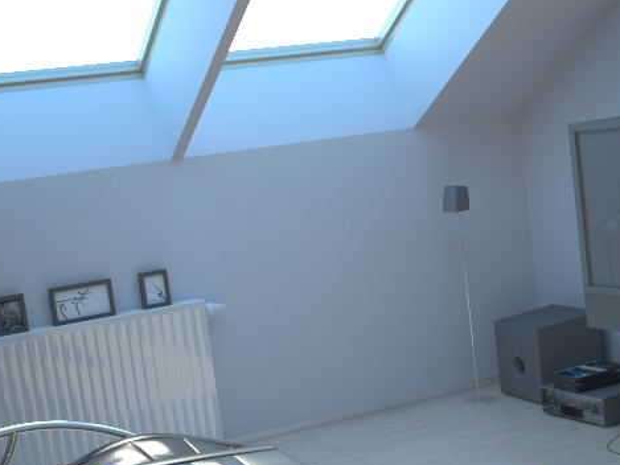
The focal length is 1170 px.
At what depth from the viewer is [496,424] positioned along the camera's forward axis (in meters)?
5.80

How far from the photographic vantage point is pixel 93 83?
593cm

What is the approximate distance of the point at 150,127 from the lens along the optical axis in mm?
5896

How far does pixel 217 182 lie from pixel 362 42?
49.8 inches

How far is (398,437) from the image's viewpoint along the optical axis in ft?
19.0

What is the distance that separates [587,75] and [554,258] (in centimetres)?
108

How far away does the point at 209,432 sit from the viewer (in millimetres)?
5834

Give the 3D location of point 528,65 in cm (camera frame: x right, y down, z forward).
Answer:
(114, -87, 613)

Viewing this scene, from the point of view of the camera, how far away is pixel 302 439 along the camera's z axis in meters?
5.99

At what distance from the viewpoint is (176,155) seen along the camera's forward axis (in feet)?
19.1

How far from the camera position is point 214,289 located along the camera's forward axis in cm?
596

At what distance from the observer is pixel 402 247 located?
6.39m

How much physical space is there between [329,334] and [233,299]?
59 centimetres

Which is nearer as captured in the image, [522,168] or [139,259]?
[139,259]

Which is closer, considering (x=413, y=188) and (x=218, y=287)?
(x=218, y=287)

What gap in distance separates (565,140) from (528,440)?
174 cm

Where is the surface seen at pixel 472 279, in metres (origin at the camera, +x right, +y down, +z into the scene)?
(0.92, 0.26, 6.58)

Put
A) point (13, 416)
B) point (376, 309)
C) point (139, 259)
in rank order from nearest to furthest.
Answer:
point (13, 416), point (139, 259), point (376, 309)

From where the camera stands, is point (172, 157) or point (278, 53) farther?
point (278, 53)

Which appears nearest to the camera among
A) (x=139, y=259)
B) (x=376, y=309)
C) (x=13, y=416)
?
(x=13, y=416)

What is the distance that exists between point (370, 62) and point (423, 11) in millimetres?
522

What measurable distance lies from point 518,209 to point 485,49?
122 centimetres

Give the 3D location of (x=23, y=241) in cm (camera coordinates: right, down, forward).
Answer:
(-136, 4, 556)
